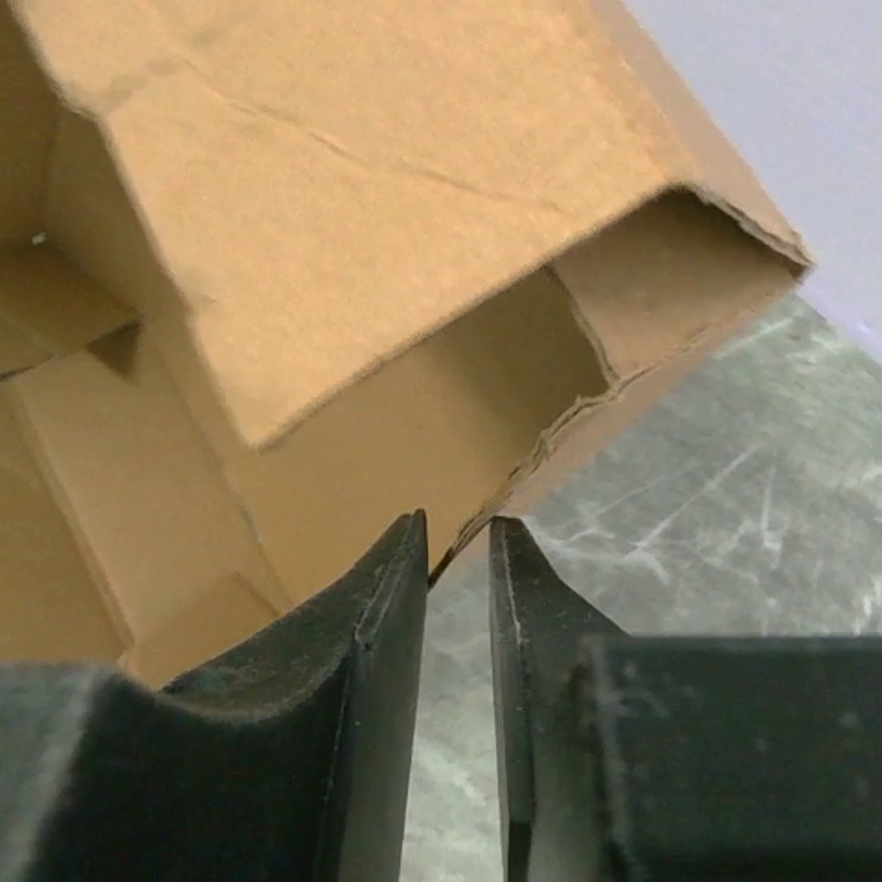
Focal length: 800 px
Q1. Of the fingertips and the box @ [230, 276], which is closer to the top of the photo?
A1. The box @ [230, 276] is nearer the top of the photo than the fingertips.

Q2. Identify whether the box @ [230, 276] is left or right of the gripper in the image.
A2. Going by the photo, left.

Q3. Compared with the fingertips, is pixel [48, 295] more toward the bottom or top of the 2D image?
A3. Pixel [48, 295] is closer to the top edge than the fingertips.

